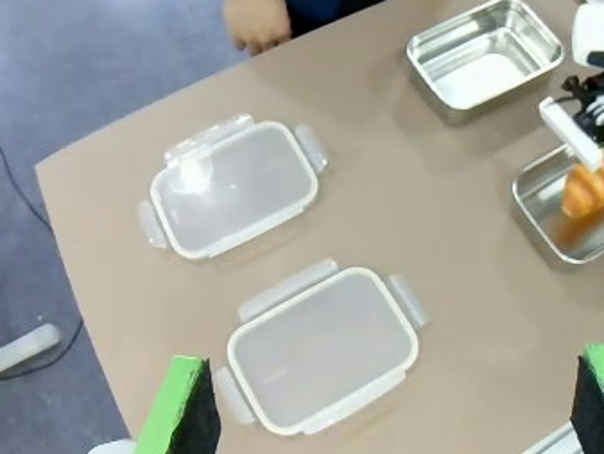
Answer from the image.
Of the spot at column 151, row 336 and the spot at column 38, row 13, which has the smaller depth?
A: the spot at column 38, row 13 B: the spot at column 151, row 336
B
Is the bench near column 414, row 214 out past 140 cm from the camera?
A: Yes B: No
B
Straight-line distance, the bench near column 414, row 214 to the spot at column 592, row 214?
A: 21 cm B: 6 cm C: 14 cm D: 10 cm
A
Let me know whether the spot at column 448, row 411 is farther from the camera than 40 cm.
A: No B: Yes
B
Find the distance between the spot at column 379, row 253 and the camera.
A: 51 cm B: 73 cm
B
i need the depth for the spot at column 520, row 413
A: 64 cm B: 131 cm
A
